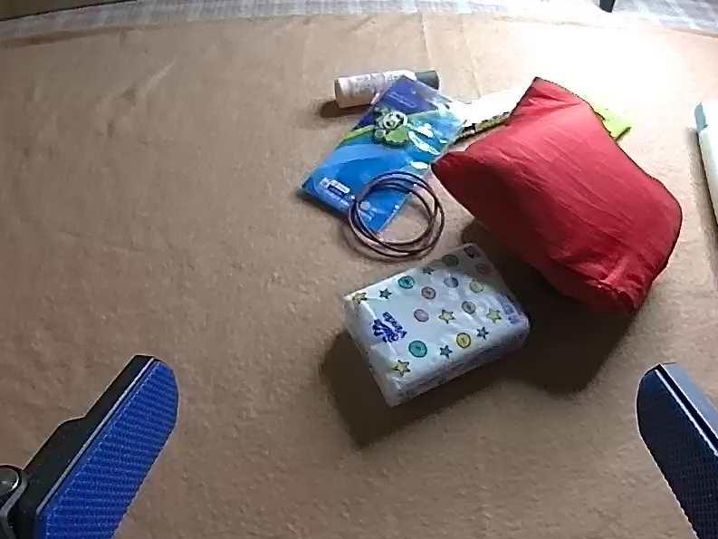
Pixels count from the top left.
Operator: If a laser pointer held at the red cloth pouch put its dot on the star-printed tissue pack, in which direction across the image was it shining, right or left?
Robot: Left
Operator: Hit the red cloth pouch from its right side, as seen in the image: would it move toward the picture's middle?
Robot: Yes
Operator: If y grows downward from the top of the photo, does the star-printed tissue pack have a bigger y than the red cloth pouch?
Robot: Yes
